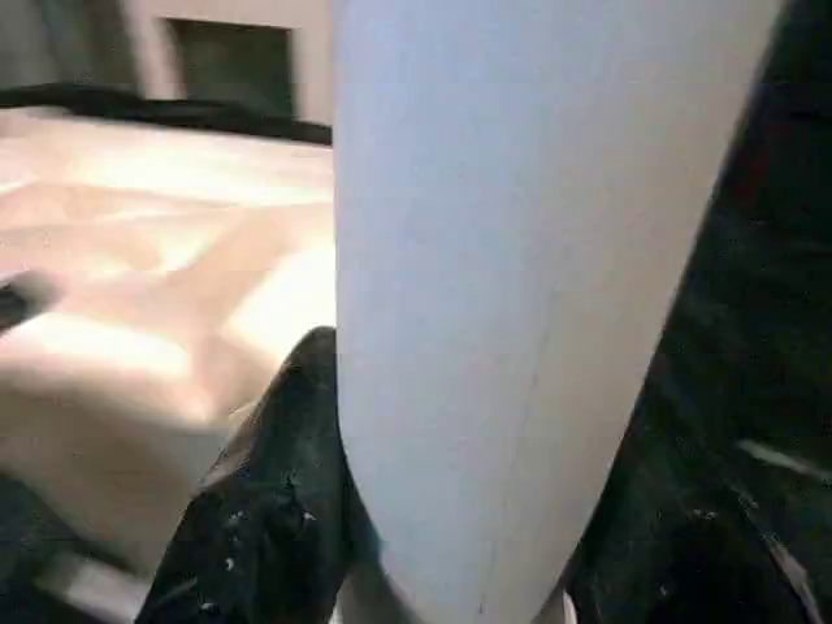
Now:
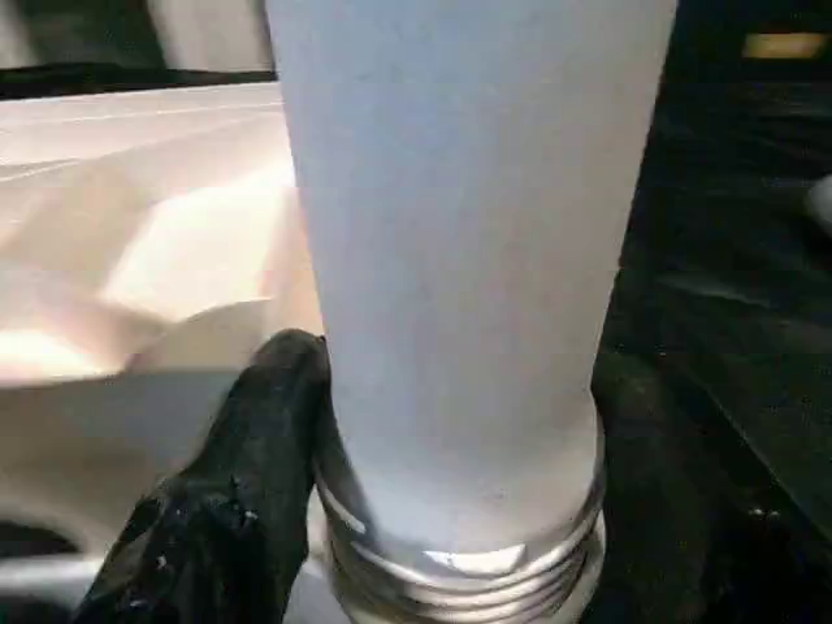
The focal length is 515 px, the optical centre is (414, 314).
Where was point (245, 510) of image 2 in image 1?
on the gripper
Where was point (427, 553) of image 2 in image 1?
out of view
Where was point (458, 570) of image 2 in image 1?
out of view
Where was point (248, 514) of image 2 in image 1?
on the gripper
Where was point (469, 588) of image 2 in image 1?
out of view
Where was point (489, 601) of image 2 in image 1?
out of view
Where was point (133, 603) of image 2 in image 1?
on the gripper
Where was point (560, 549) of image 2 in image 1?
out of view
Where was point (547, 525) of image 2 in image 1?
out of view
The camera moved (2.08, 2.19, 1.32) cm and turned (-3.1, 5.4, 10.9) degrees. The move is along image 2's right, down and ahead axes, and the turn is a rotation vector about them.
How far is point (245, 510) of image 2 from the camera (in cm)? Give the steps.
In image 1: it moves with the camera, so can't triangulate
Depth by eye ≈ 6.0 cm
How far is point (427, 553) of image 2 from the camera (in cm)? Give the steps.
In image 1: out of view, so can't triangulate
Depth by eye ≈ 7.2 cm
